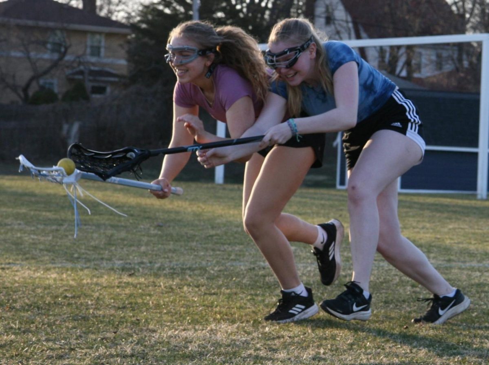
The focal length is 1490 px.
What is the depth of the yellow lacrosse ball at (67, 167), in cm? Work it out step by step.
Edges: (59, 159), (74, 172)
True size ≈ 8.6 cm
Apparent size = √((74 - 59)² + (172 - 159)²) = 20 px
Depth = focal length · true size / apparent size = 1490 · 8.6 / 20 = 640.7 cm
